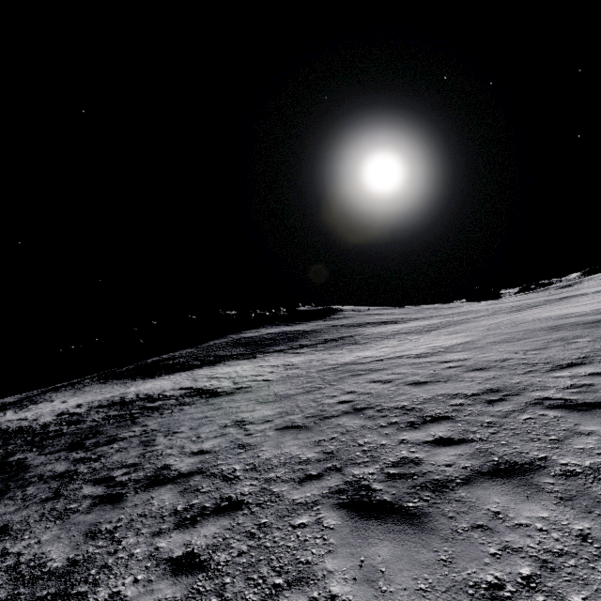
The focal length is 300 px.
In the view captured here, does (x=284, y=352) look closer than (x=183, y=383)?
No

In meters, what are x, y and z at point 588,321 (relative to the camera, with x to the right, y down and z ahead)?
(12.46, 0.91, 13.01)

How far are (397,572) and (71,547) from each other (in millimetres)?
5233

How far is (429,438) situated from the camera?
5238 millimetres

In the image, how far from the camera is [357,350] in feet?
79.6

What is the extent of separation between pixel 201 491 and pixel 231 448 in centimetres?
182

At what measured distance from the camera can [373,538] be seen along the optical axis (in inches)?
129

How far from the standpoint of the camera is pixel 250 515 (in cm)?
432

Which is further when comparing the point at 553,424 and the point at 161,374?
the point at 161,374

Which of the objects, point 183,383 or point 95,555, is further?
point 183,383

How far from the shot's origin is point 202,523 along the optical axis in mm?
4453

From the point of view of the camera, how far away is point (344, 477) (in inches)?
183

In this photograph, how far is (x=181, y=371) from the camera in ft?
113

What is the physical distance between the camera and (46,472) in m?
9.66

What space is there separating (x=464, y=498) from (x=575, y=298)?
38.7 meters

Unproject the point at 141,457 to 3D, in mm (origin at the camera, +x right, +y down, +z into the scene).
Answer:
(-4519, 4466, 8531)

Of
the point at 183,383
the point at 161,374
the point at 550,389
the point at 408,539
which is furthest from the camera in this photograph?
the point at 161,374

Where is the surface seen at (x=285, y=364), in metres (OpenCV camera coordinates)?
(-1.17, 5.17, 24.17)

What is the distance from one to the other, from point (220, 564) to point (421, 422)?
4238mm

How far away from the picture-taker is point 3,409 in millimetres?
30297

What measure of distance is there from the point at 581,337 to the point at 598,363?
4142 mm

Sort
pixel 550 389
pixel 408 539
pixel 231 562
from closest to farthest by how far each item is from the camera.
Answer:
pixel 408 539, pixel 231 562, pixel 550 389

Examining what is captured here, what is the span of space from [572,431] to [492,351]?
24.9 ft
